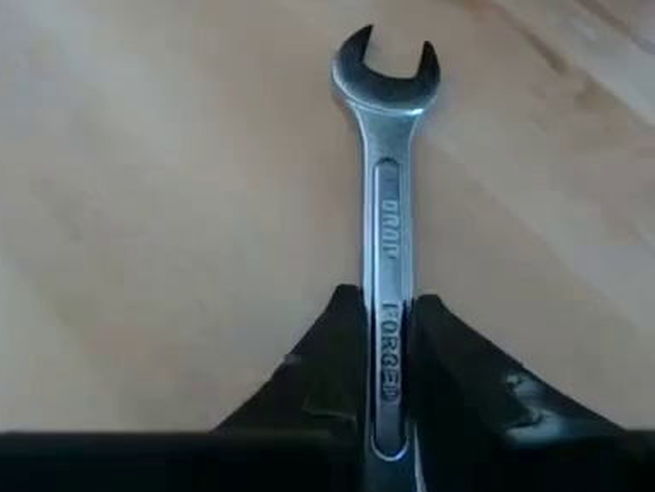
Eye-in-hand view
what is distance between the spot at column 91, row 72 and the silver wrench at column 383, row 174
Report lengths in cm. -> About 6.2 centimetres.
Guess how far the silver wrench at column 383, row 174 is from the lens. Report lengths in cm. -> About 10.5 centimetres.
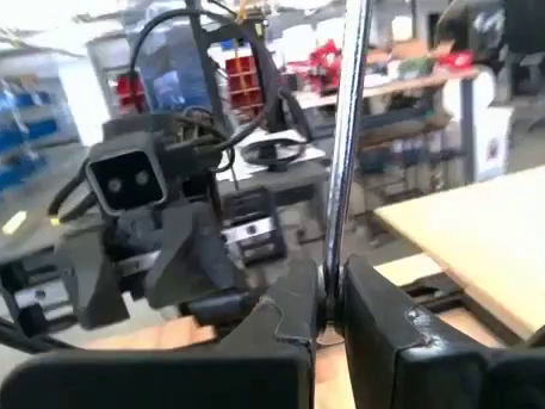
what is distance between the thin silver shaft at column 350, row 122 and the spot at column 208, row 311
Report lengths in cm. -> About 48.8 centimetres.
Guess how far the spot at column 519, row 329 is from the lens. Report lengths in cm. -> About 52.7 centimetres.
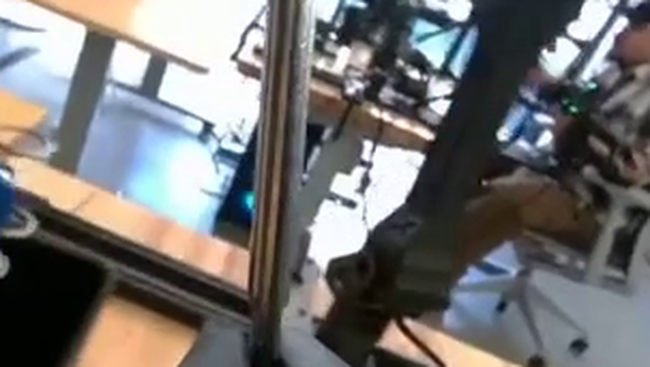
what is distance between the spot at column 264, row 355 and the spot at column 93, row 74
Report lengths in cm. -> About 207.9 centimetres.
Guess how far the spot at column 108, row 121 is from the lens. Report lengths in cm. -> About 276.2 centimetres.
